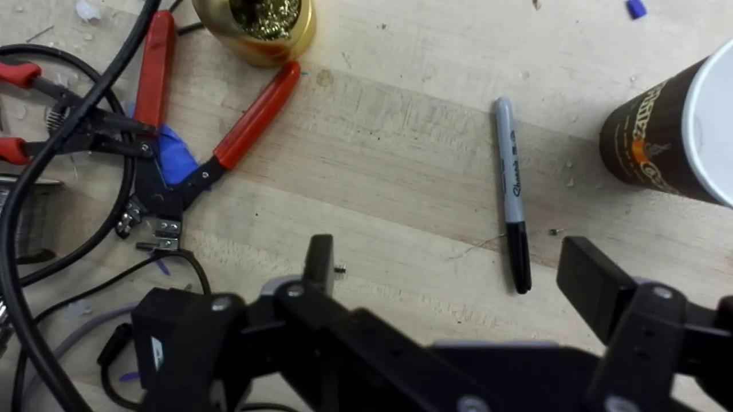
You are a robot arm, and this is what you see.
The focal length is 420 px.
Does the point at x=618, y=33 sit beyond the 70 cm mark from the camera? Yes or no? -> No
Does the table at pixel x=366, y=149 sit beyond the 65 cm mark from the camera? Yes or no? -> No
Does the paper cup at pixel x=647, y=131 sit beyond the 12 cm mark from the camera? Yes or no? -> Yes
